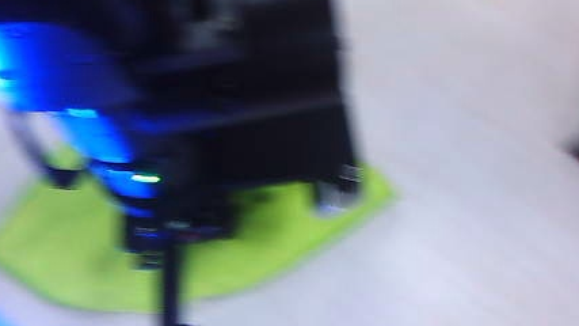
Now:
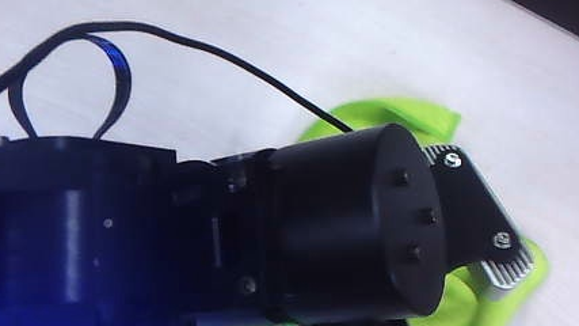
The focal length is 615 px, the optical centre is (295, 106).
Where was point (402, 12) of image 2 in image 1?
[555, 215]
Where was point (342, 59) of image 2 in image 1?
[492, 252]
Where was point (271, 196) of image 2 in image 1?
moved
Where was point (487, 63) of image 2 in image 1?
out of view
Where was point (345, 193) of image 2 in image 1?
moved
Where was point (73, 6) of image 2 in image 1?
hidden
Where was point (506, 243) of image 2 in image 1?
moved
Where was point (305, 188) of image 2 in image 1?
moved
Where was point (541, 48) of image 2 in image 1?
out of view
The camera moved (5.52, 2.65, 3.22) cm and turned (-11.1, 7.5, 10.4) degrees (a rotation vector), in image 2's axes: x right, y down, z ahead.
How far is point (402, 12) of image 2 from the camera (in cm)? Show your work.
Match in image 1: (555, 215)
Lens distortion: small
Without the rotation = (555, 215) rotated by (11.1, -7.5, -10.4) degrees = (467, 54)
Parallax in x = 467 - 402 = 65 px
Pixels from centre = 467 - 295 = 172 px
Depth = (focal length · move right - pixels from centre · move ahead) / parallax = (615 · 5.52 - 172 · 3.22) / 65 = (3394.8 - 553.84) / 65 = 2840.96 / 65 = 43.7 cm
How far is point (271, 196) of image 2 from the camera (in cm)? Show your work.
Match in image 1: it moved, so can't triangulate
Depth by eye ≈ 18.0 cm
